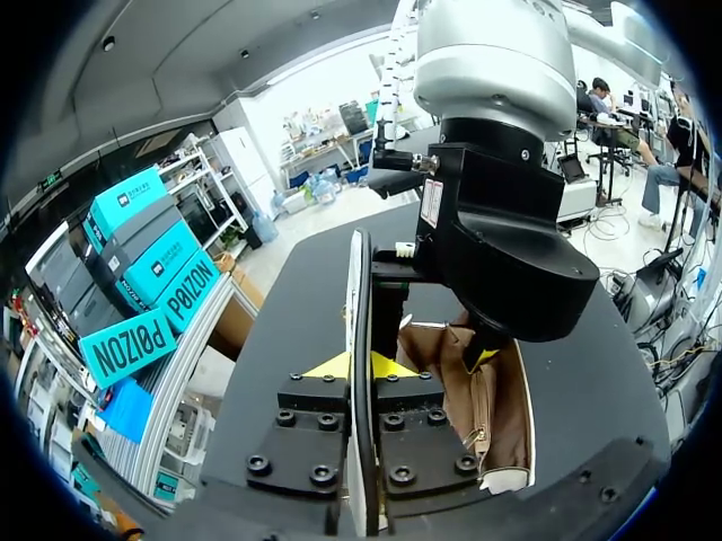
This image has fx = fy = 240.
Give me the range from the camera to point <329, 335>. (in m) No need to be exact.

about 0.41 metres

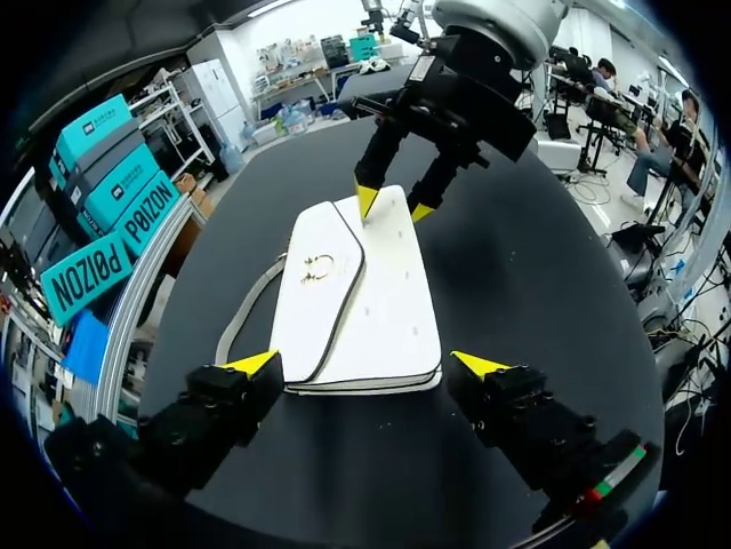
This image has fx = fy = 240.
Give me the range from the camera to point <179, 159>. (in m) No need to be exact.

about 2.35 metres

